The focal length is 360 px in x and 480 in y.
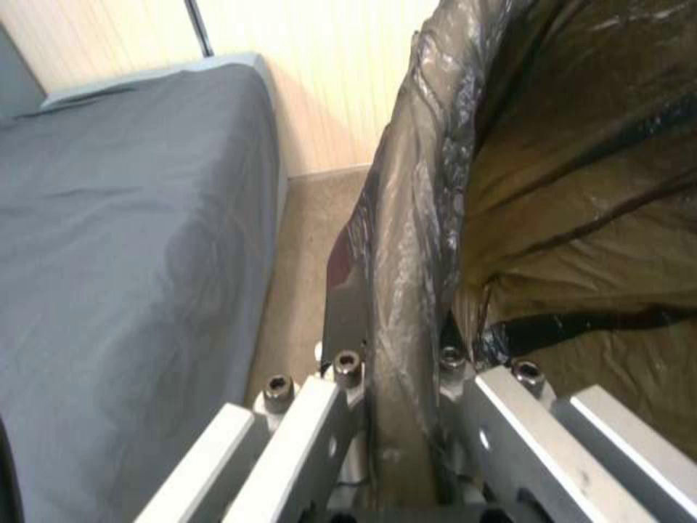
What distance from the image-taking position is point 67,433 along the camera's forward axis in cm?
29.5

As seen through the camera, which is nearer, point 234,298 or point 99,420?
point 99,420

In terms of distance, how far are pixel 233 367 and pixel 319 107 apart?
539mm

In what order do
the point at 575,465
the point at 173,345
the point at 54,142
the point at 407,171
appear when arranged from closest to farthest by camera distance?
the point at 575,465 < the point at 407,171 < the point at 173,345 < the point at 54,142

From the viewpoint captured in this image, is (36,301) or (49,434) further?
(36,301)

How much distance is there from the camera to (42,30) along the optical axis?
769 mm

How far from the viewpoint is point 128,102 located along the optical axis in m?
0.699

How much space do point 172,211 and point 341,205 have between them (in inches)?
19.13

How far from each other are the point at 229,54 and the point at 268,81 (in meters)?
0.092

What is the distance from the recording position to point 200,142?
0.551 meters

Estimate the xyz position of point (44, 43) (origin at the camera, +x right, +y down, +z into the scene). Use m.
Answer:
(-0.674, -0.380, 0.784)

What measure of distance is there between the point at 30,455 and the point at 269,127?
0.561 meters

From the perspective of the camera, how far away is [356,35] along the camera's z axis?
0.746 meters

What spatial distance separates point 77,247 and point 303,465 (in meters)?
0.499

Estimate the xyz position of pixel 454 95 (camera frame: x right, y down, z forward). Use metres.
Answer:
(0.033, -0.040, 0.109)

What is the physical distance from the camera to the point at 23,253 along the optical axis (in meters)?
0.456

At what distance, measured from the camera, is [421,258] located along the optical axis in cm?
10.2

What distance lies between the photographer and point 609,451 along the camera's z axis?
7.3cm

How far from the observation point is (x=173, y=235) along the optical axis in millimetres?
427

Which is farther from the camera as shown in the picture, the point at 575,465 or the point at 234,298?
the point at 234,298

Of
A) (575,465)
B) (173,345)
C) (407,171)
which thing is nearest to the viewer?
(575,465)

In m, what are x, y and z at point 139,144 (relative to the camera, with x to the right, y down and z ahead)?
(-0.343, -0.155, 0.582)

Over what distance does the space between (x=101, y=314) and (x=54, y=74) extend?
2.416 ft
